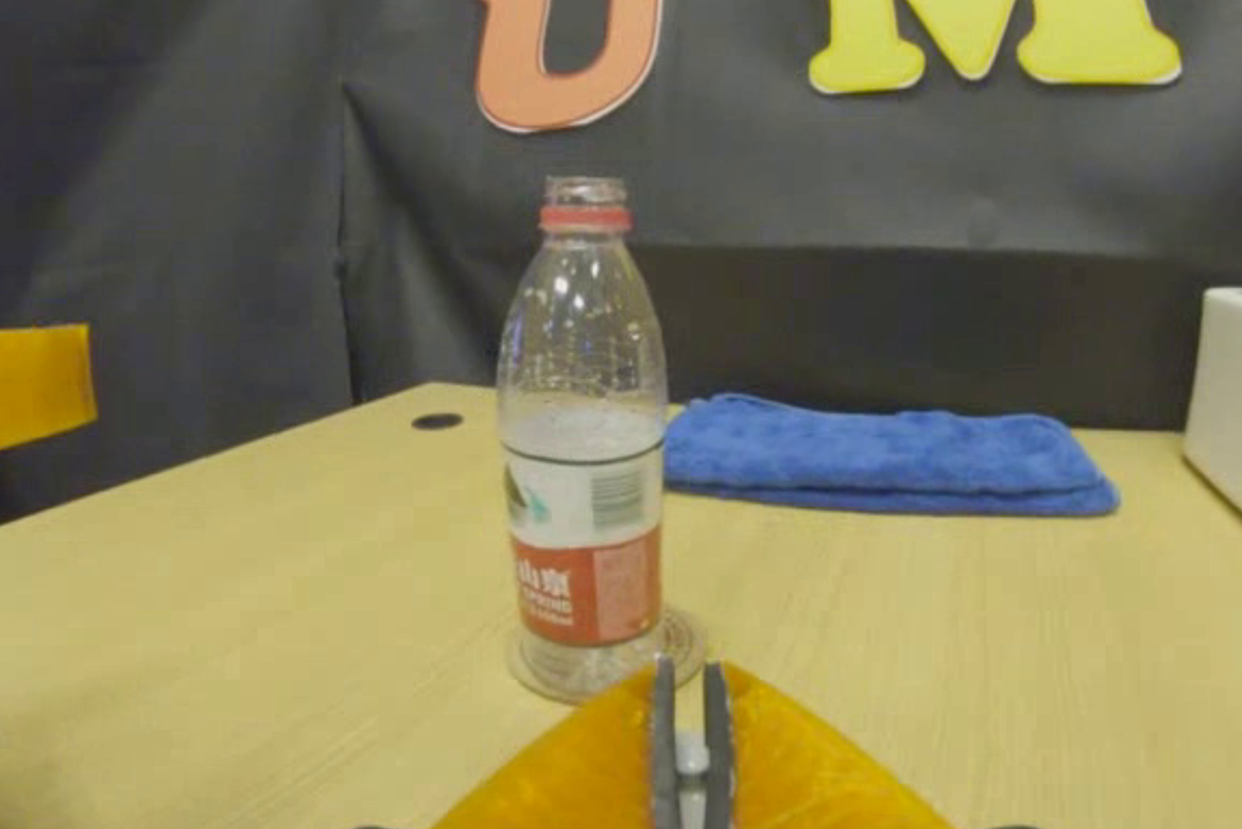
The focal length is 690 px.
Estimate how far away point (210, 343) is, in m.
0.791
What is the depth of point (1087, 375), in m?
0.563
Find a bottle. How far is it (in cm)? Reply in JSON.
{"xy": [585, 438], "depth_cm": 23.8}
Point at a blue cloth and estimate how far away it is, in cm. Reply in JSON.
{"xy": [892, 455], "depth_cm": 50.9}
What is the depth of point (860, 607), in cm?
33.9
